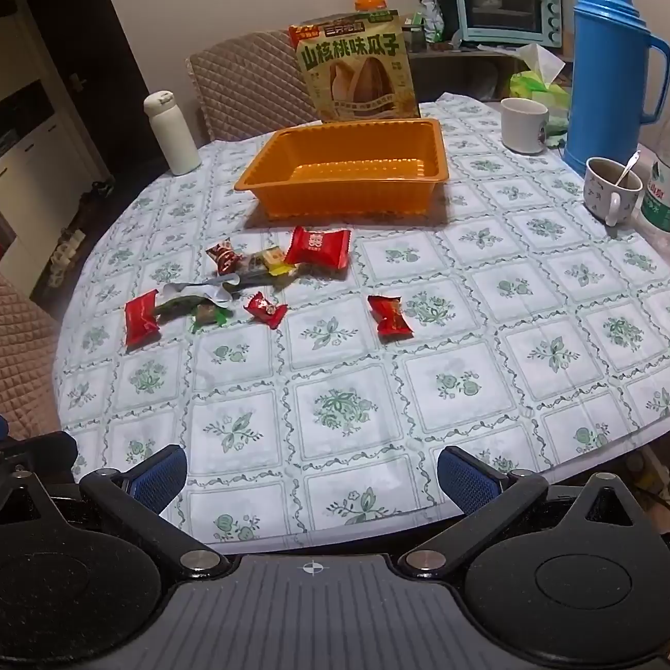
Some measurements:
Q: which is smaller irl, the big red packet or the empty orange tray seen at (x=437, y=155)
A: the big red packet
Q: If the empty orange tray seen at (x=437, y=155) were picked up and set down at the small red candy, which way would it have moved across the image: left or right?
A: left
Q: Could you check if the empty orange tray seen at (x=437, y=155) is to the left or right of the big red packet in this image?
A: right
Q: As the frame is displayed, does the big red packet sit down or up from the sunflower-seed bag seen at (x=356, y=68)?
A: down
